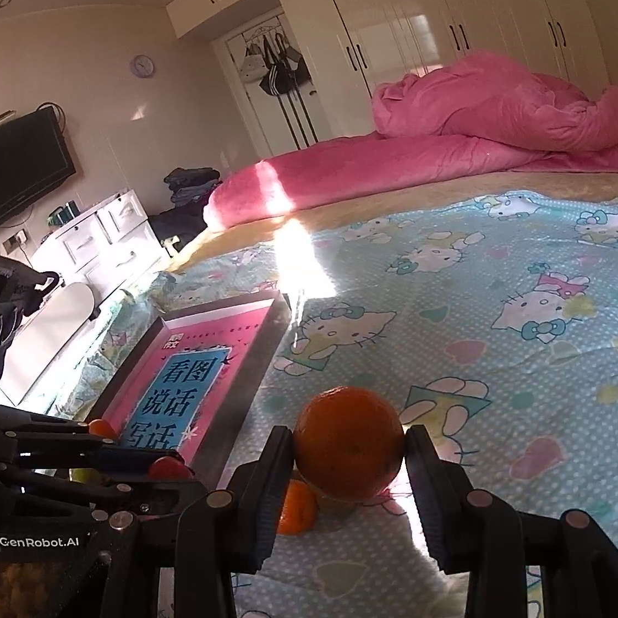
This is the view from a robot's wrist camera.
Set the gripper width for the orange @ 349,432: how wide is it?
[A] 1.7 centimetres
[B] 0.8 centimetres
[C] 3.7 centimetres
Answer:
[C]
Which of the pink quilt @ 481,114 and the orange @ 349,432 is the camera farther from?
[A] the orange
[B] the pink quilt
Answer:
[B]
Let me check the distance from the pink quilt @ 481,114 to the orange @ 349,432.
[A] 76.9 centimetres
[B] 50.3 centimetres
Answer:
[A]
